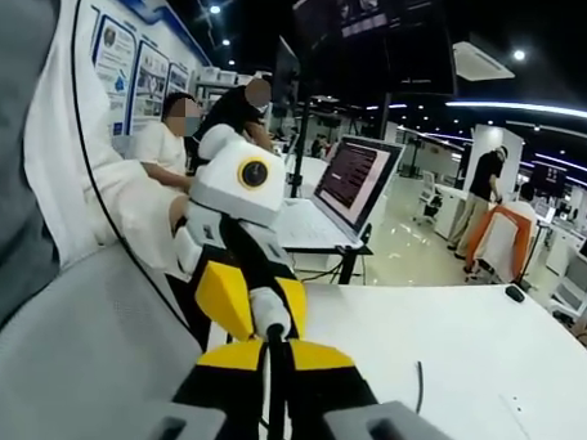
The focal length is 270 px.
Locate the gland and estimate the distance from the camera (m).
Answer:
(268, 319), 0.130 m

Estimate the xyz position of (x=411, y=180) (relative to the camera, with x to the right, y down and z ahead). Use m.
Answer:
(2.499, -0.827, 5.347)

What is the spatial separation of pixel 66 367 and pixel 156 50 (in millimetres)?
3254

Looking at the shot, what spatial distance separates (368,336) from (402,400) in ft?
0.584

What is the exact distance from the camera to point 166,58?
8.703 feet

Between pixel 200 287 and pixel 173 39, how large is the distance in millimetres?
3741

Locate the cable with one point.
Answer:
[273,425]

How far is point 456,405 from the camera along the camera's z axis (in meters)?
0.341

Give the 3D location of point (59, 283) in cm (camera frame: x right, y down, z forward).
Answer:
(-21.5, 5.9, 17.7)

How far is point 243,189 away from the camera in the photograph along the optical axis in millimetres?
221

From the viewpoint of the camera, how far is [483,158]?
9.440ft

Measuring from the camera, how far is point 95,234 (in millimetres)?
248

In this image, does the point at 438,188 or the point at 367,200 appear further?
the point at 438,188

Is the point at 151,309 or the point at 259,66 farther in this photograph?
the point at 259,66

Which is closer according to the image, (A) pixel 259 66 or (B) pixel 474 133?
(A) pixel 259 66

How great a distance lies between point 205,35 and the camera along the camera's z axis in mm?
3495

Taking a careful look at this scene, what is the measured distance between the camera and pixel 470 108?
182.83 inches

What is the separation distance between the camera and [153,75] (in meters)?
2.442

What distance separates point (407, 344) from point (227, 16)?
445.3 centimetres
